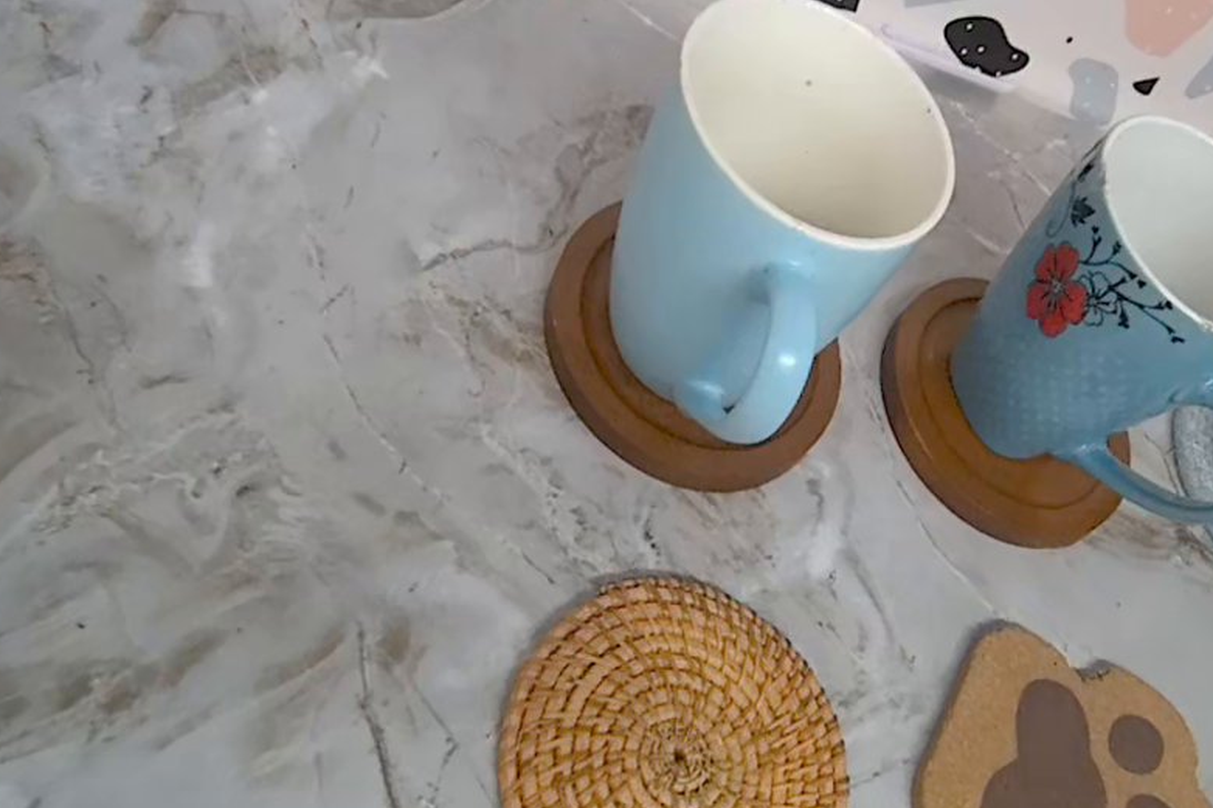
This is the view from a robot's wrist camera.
How long is the light blue cup at (798, 169) in reality in inches? A rough figure will do. Write numbers in words.
Five inches
Let's figure out how wide the light blue cup at (798, 169) is. Answer in inches. A rough figure will do. Write numbers in words.
Three inches
What's the depth of the light blue cup at (798, 169) in this frame in inches? A rough figure will do. Write numbers in words.
Thirteen inches
